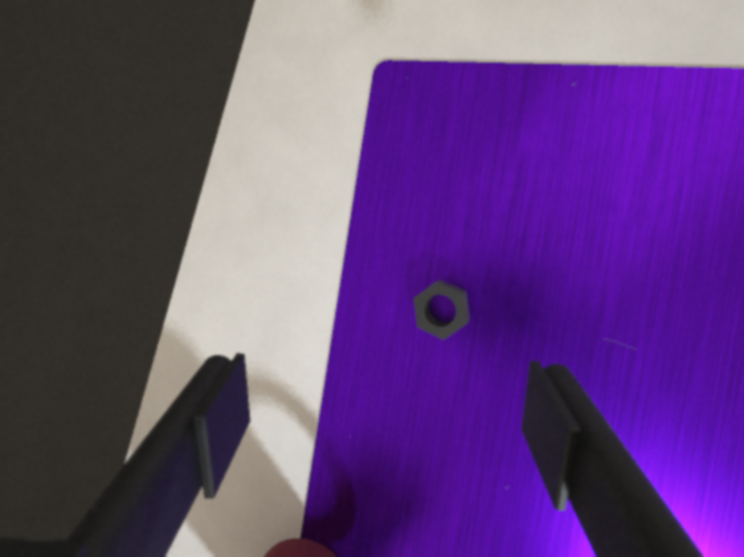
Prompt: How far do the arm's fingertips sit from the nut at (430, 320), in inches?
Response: 4.7 in.

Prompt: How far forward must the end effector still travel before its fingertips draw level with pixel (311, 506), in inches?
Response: 4.1 in.

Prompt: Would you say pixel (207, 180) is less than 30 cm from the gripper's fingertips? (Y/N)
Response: Y.

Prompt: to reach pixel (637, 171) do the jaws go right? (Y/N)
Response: Y.

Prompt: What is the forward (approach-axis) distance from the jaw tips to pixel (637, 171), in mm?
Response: 117 mm.

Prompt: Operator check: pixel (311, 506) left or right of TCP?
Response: Left.

